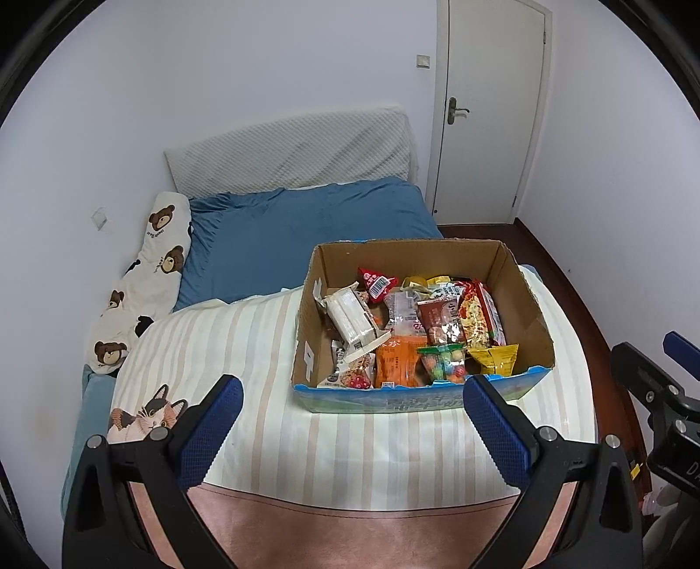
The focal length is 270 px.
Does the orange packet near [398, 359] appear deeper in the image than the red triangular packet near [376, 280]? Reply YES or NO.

NO

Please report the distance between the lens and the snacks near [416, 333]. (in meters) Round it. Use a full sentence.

In camera coordinates, the snacks near [416, 333] has a depth of 0.42 m.

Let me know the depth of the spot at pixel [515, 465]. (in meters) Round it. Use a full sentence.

The camera sees the spot at pixel [515, 465] at a depth of 0.06 m.

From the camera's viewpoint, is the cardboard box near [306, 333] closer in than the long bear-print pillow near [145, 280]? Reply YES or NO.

YES

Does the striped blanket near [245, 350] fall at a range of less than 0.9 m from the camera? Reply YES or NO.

YES

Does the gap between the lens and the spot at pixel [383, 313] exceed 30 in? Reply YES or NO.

NO

